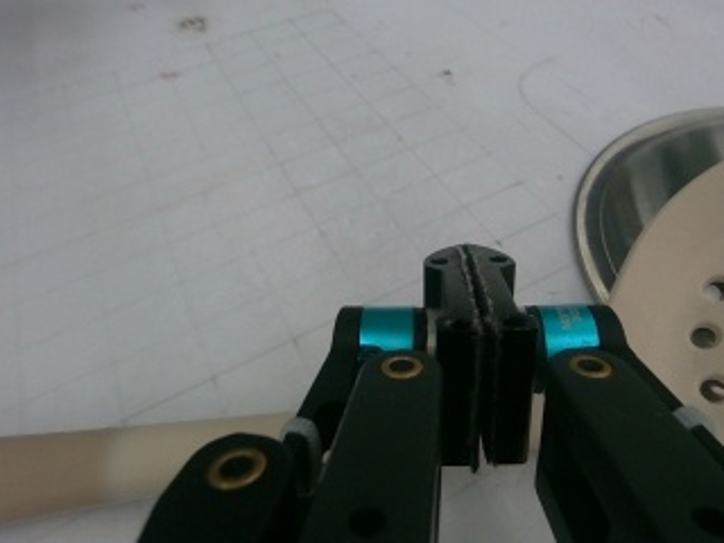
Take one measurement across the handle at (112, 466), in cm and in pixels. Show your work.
Actual span: about 1.7 cm
Opposite edges: (109, 429), (115, 504)
Span in the image = sqrt((115 - 109)^2 + (504 - 429)^2) = 75 px
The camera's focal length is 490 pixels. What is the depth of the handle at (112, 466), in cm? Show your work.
Distance from the camera = focal length * actual span / span in the image = 490 * 1.7 / 75 = 11.1 cm
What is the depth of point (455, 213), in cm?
16.7
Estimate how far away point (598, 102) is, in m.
0.204
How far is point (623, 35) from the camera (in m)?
0.241
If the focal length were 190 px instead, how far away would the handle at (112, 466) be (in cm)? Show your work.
Distance from the camera = focal length * actual span / span in the image = 190 * 1.7 / 75 = 4.3 cm
